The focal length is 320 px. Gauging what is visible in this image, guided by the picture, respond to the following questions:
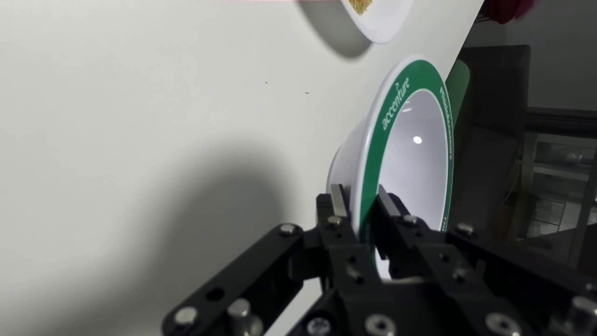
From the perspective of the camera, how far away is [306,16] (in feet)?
1.070

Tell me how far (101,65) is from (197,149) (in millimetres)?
91

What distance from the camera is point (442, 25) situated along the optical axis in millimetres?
588

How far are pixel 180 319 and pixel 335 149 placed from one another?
0.350 metres

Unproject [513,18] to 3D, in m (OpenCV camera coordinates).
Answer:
(1.115, -0.758, 1.623)

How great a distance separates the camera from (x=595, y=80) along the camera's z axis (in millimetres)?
2144

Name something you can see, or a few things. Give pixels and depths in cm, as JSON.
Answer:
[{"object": "plate", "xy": [386, 23], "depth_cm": 38.8}]

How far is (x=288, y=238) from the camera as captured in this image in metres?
0.117

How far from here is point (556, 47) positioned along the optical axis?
2.136 meters

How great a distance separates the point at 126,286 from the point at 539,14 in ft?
8.877

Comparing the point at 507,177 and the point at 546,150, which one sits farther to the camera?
the point at 546,150

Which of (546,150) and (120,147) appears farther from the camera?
(546,150)

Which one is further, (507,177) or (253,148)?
(507,177)

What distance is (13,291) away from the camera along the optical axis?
19.4 cm

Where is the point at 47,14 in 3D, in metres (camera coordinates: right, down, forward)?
(-0.138, -0.086, 0.179)

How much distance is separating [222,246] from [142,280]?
0.251 feet

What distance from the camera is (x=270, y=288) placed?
0.103 m

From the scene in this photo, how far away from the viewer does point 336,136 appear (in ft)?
1.347
